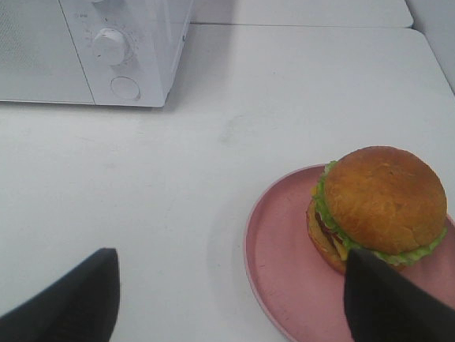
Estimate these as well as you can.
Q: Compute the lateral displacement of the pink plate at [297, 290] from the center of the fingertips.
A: right 62 mm
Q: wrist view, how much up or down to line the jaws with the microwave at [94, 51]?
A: up 41 mm
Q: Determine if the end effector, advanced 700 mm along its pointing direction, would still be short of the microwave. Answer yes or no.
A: no
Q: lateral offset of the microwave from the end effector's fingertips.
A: left 148 mm
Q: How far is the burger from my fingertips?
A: approx. 219 mm
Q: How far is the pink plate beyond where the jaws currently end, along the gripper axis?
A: approx. 195 mm
